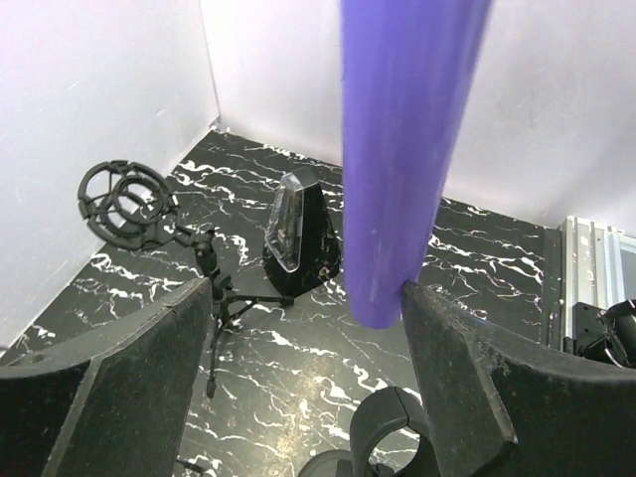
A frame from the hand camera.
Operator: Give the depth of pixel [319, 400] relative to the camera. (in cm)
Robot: about 51.5 cm
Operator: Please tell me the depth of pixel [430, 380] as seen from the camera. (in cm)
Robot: about 11.5 cm
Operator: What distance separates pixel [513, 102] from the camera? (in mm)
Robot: about 596 mm
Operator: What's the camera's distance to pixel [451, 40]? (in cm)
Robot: about 7.9 cm
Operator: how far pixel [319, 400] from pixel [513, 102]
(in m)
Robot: about 0.528 m
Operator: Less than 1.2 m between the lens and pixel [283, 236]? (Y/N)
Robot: Y
